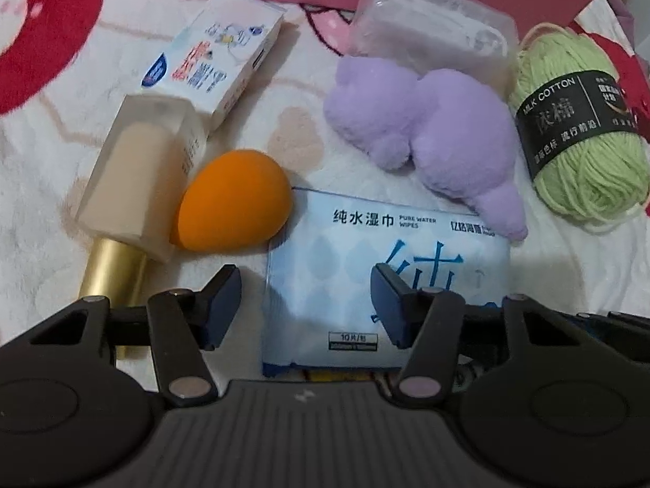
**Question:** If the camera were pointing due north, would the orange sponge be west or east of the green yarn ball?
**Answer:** West

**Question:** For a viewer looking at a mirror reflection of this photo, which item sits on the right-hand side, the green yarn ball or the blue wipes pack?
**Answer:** The blue wipes pack

